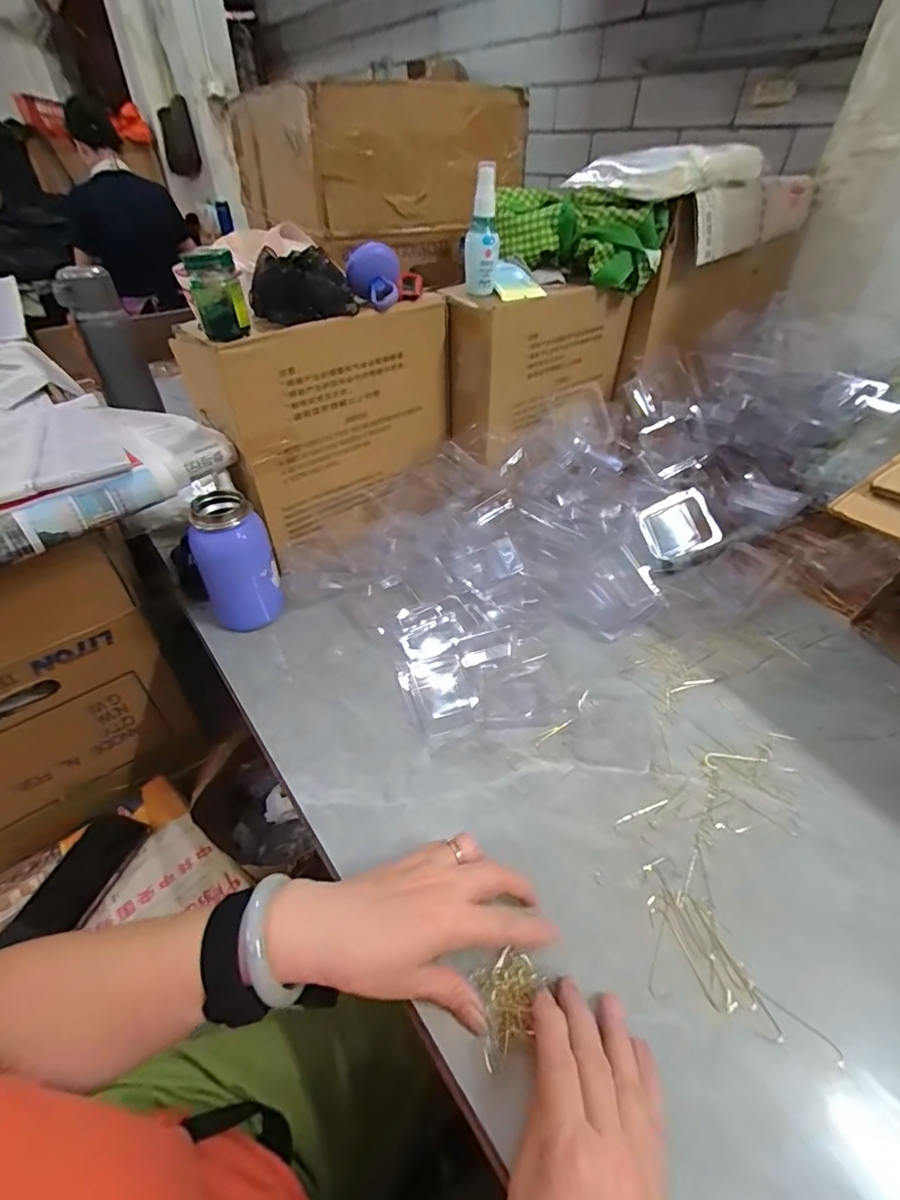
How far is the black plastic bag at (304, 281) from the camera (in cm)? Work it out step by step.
Endpoints: (249, 304), (358, 304)
Physical span ≈ 11.2 cm
Span in pixels = 358 - 249 = 109 px
Focal length ≈ 510 px
Depth = focal length × physical span / span in pixels = 510 × 11.2 / 109 = 52.4 cm
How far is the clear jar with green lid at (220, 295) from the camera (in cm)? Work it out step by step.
Endpoints: (199, 248), (229, 342)
Physical span ≈ 9.0 cm
Span in pixels = √((229 - 199)² + (342 - 248)²) = 99 px
Depth = focal length × physical span / span in pixels = 510 × 9.0 / 99 = 46.4 cm
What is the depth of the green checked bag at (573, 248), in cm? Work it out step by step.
Endpoints: (496, 222), (663, 250)
Physical span ≈ 21.6 cm
Span in pixels = √((663 - 496)² + (250 - 222)²) = 169 px
Depth = focal length × physical span / span in pixels = 510 × 21.6 / 169 = 65.2 cm
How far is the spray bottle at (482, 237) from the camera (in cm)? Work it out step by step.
Endpoints: (487, 161), (478, 297)
Physical span ≈ 15.5 cm
Span in pixels = √((487 - 478)² + (297 - 161)²) = 136 px
Depth = focal length × physical span / span in pixels = 510 × 15.5 / 136 = 58.1 cm
